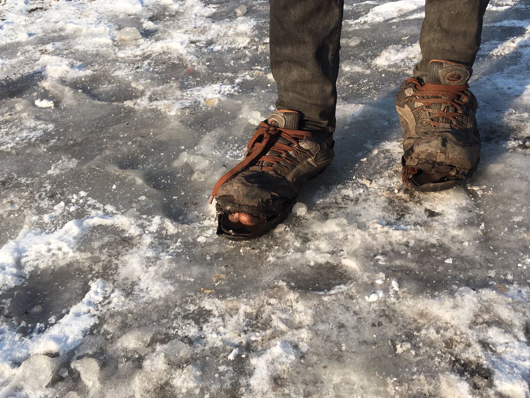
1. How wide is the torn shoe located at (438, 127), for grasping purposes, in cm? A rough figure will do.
Best guess: 11 cm.
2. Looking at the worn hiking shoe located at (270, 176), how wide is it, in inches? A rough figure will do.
Close to 4 in.
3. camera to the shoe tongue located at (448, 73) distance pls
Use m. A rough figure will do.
Around 0.92 m.
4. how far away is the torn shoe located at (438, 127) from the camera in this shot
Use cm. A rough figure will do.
Roughly 88 cm.
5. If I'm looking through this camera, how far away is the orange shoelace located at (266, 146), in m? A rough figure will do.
The camera is 0.87 m from the orange shoelace located at (266, 146).
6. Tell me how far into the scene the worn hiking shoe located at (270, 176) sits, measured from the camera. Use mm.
842 mm.
